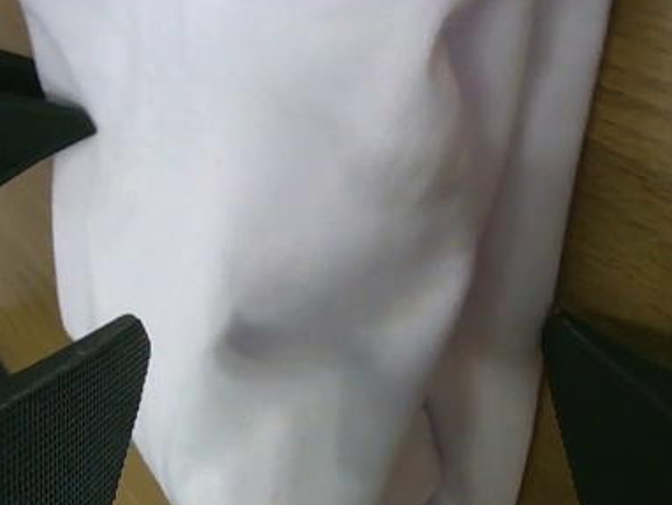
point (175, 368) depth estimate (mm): 181
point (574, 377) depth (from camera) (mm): 128
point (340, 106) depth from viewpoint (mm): 130
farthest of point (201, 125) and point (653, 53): point (201, 125)
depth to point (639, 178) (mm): 127
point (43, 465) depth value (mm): 105
